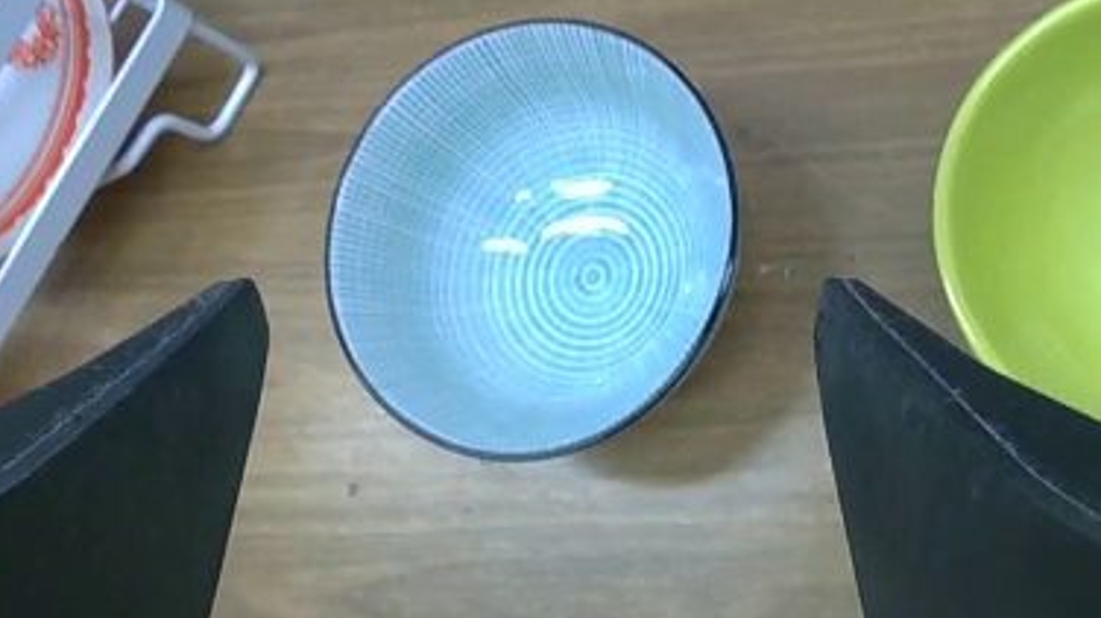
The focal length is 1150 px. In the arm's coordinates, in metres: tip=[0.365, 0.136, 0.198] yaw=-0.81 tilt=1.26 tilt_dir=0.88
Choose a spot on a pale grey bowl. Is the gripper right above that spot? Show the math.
Pale grey bowl: pixel (531, 235)
Where the gripper would land: (806, 453)
Offset right in the image ~ -0.068 m
Offset up in the image ~ 0.061 m
Image right, in the arm's axes = (cos(yaw), sin(yaw)) = (cos(-0.81), sin(-0.81)) = (0.689, -0.724)
Image up, in the arm's axes = (-sin(yaw), cos(yaw)) = (0.724, 0.689)
Move = offset right * image right + offset up * image up = -0.068 * (0.689, -0.724) + 0.061 * (0.724, 0.689) = (-0.003, 0.091) m
Target = tip + move = (0.365, 0.136) + (-0.003, 0.091) = (0.362, 0.227) m
Distance to move = sqrt((-0.003)**2 + 0.091**2) = 0.091 m
Lined up (within 0.02 m)? 0.091 >= 0.02, so no
